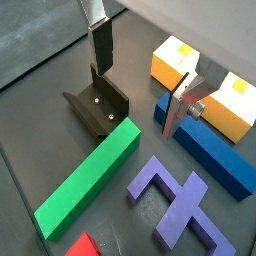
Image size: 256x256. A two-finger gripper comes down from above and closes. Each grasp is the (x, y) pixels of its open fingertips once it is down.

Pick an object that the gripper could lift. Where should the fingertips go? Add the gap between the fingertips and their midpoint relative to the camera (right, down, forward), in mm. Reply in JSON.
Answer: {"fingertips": [[84, 157], [108, 196]], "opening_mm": 75, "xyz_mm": [-55, 67, 288]}

